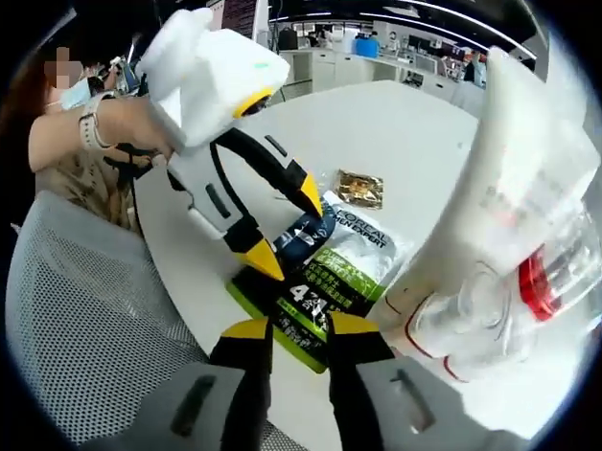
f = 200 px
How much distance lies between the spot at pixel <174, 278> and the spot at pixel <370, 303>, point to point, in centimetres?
My estimate is 19.6 cm.

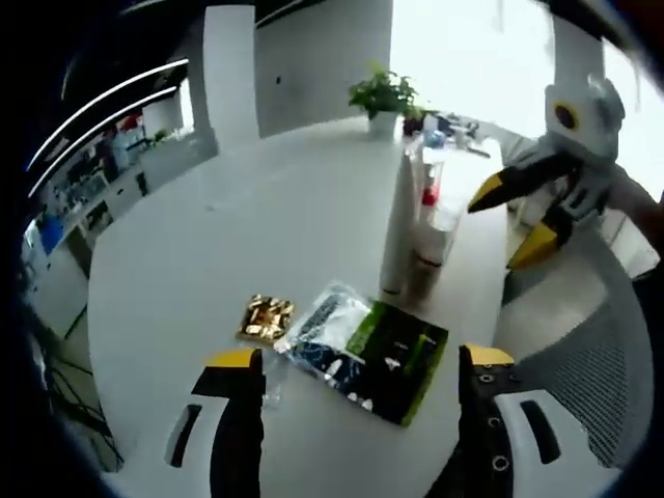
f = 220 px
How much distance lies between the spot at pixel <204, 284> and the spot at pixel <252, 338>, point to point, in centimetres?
My estimate is 13.3 cm.

